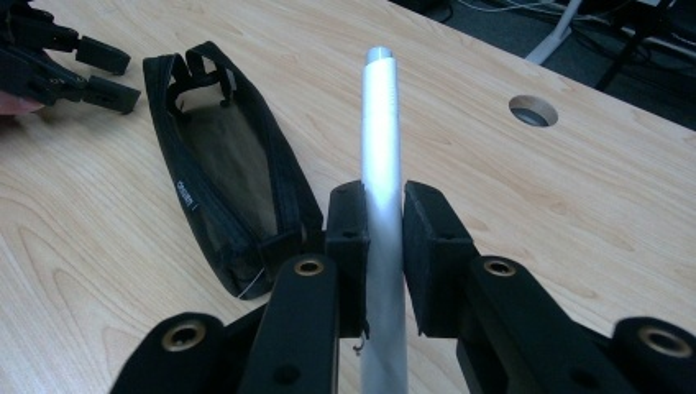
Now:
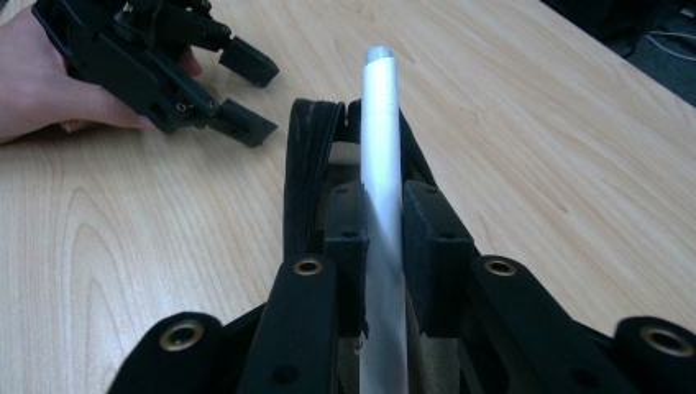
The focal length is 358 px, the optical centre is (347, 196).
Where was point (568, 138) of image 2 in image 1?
[360, 57]
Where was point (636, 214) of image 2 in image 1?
[408, 89]
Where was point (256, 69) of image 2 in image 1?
[111, 59]
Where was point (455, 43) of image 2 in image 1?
[270, 15]
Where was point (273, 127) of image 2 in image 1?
[137, 92]
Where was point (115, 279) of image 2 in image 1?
[41, 222]
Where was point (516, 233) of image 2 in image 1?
[332, 118]
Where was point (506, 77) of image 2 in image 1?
[312, 29]
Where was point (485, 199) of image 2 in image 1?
[308, 104]
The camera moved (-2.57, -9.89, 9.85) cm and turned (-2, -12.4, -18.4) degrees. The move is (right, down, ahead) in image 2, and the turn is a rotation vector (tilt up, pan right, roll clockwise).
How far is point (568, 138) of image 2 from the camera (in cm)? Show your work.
Match in image 1: (360, 57)
Lens distortion: small
Without the rotation = (360, 57) rotated by (2, 12.4, 18.4) degrees = (488, 61)
Parallax in x = 488 - 568 = -80 px
Pixels from centre = 488 - 347 = 141 px
Depth = (focal length * move right - pixels from centre * move ahead) / parallax = (358 * (-2.57) - 141 * 9.85) / (-80) = (-920.06 - 1388.85) / (-80) = -2308.91 / (-80) = 28.9 cm
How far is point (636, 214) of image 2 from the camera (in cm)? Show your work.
Match in image 1: (408, 89)
Lens distortion: small
Without the rotation = (408, 89) rotated by (2, 12.4, 18.4) degrees = (528, 107)
Parallax in x = 528 - 636 = -108 px
Pixels from centre = 528 - 347 = 181 px
Depth = (focal length * move right - pixels from centre * move ahead) / parallax = (358 * (-2.57) - 181 * 9.85) / (-108) = (-920.06 - 1782.85) / (-108) = -2702.91 / (-108) = 25.0 cm
